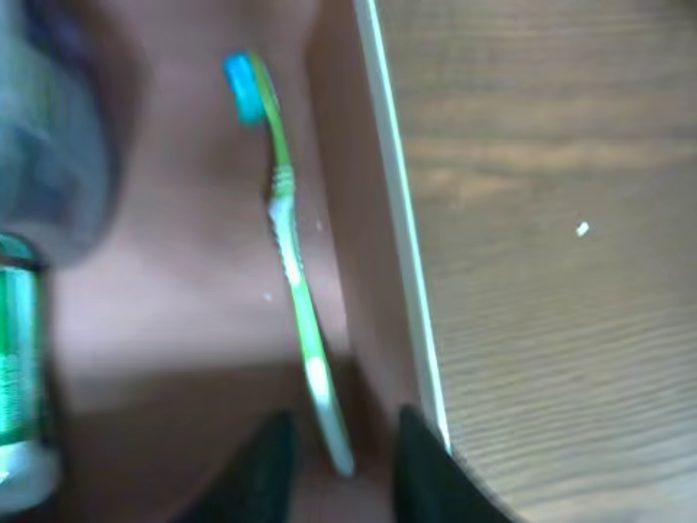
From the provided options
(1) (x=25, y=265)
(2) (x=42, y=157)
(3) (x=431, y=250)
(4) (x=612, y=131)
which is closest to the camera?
(2) (x=42, y=157)

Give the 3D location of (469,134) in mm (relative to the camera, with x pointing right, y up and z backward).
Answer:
(62, 65, -243)

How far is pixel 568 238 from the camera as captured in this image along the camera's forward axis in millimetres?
253

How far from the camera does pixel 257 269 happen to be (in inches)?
8.36

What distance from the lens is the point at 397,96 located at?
0.235 metres

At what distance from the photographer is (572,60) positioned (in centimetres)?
26.1

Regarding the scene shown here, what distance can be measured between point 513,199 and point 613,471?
152mm

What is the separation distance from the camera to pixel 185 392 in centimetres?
20.1

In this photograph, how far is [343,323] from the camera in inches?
8.65

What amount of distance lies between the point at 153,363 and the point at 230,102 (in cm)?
12.1

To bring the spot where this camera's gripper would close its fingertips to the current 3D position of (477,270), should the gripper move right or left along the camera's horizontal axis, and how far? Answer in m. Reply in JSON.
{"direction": "right", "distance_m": 0.069}

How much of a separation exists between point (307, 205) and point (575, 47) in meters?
0.176

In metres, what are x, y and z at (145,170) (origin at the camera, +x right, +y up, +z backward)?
(-0.089, 0.040, -0.204)

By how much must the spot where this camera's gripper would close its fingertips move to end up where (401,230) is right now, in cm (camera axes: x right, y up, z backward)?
(2.0, 4.3, -4.5)

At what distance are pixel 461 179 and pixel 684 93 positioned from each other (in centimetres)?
15.3

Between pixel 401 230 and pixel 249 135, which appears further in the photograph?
pixel 249 135

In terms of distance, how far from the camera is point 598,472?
0.248 meters

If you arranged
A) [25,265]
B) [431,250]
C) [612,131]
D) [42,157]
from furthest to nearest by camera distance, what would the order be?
[612,131] → [431,250] → [25,265] → [42,157]

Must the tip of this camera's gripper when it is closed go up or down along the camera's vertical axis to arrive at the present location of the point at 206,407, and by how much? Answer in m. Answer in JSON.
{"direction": "down", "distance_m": 0.030}

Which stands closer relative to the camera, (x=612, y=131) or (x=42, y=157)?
(x=42, y=157)

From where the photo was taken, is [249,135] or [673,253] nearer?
[249,135]

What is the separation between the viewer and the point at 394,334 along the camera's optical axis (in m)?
0.156

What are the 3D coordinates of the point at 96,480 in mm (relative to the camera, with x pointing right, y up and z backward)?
(-105, -91, -190)

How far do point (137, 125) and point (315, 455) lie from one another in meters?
0.167

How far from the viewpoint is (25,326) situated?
16.8 cm

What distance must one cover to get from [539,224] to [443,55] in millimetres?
100

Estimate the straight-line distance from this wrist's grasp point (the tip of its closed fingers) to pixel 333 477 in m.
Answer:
0.130
